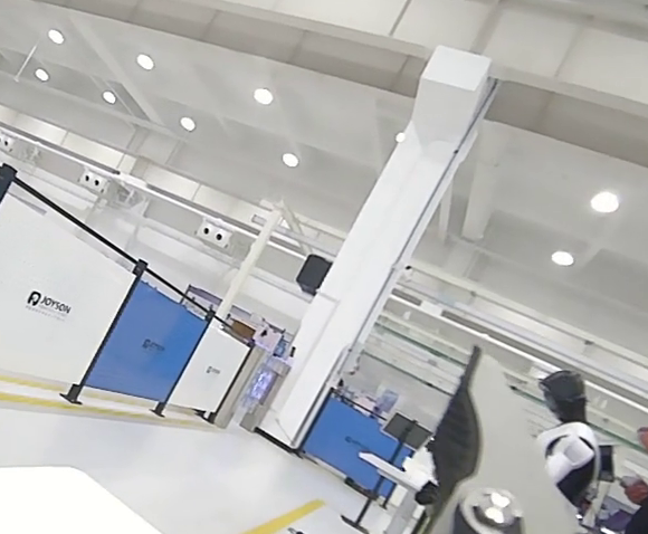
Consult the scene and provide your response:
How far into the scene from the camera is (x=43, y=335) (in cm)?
309.1

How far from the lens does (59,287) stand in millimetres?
3072

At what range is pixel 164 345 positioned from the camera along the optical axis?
4417mm

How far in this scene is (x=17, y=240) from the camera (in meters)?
2.643
